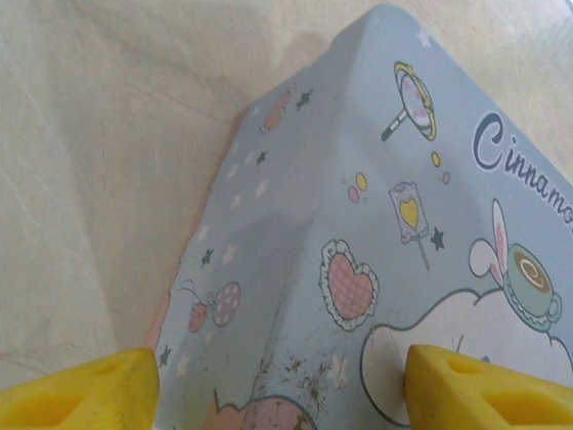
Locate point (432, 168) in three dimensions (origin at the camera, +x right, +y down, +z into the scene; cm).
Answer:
(3.9, -1.3, 10.9)

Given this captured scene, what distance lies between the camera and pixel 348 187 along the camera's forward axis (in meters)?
0.093

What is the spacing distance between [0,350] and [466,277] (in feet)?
0.432

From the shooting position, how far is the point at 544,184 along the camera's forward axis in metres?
0.141

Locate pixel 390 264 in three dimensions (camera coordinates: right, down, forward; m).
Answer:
(0.025, 0.012, 0.097)

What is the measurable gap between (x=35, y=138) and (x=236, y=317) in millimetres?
86

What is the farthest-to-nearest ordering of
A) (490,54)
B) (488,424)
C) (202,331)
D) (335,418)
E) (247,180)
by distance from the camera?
(490,54) → (247,180) → (202,331) → (335,418) → (488,424)

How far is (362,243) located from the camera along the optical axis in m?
0.093

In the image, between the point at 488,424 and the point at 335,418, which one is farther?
the point at 335,418

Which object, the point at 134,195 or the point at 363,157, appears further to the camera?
the point at 134,195

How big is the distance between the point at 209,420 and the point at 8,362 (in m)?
0.068

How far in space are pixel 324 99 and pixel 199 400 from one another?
8.0 centimetres

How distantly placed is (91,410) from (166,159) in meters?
0.097

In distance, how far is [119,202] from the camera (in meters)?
0.133

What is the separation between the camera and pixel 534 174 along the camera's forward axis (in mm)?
138

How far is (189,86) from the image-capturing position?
15.3 cm

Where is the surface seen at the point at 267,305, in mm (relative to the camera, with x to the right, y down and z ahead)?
(-4, 19, 85)

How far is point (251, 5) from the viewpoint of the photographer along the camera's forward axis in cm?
17.5

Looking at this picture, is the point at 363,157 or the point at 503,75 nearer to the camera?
the point at 363,157

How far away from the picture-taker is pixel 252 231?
107 millimetres

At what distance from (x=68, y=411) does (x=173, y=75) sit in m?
0.118

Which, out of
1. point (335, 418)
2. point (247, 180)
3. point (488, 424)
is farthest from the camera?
point (247, 180)

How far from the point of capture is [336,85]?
0.338 feet
